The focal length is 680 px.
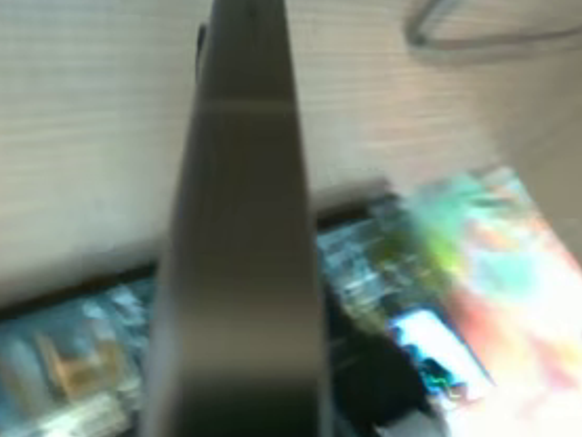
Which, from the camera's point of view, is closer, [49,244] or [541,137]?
[49,244]

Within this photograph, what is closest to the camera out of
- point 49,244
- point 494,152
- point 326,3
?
point 326,3

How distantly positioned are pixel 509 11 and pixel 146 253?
0.779 feet

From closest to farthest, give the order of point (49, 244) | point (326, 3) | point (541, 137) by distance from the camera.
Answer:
point (326, 3) < point (49, 244) < point (541, 137)

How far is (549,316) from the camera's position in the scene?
2351 mm

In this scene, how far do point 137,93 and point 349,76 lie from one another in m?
0.108

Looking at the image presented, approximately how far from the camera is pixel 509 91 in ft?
1.556

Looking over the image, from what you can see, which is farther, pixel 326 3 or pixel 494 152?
pixel 494 152

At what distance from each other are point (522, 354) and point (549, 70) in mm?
2070

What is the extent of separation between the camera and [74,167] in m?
0.232

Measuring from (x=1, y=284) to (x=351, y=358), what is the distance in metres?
0.233

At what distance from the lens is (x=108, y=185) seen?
0.265 metres

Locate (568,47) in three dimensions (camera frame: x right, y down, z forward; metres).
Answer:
(0.171, -0.106, 0.424)

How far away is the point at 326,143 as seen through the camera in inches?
14.35

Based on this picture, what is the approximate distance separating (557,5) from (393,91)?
8.8cm

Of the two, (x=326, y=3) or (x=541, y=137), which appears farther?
(x=541, y=137)

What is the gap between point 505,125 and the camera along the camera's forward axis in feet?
1.955

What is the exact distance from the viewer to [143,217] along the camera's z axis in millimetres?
330

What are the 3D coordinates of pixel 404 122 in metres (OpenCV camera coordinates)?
(0.067, -0.058, 0.409)

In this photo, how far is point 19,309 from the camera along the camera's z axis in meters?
0.354

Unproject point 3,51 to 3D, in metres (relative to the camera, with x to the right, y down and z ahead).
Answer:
(-0.065, -0.038, 0.148)

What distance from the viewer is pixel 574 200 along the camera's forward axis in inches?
35.15
